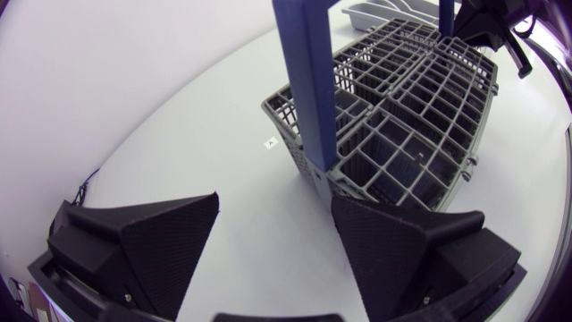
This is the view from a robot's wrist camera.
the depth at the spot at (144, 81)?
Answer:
From the viewpoint of this photo, the spot at (144, 81) is 44.8 centimetres away.
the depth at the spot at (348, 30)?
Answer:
From the viewpoint of this photo, the spot at (348, 30) is 43.7 centimetres away.
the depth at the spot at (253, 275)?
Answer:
From the viewpoint of this photo, the spot at (253, 275) is 19.2 centimetres away.
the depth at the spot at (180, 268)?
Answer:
From the viewpoint of this photo, the spot at (180, 268) is 6.2 centimetres away.
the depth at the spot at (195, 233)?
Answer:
From the viewpoint of this photo, the spot at (195, 233) is 7.6 centimetres away.
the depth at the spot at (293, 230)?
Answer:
From the viewpoint of this photo, the spot at (293, 230) is 21.2 centimetres away.
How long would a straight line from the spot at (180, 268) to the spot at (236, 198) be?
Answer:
Measured in 3D, the distance from the spot at (180, 268) to the spot at (236, 198) is 20.0 centimetres.
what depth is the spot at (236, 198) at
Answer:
Along the camera's viewing axis, the spot at (236, 198) is 26.0 centimetres out.
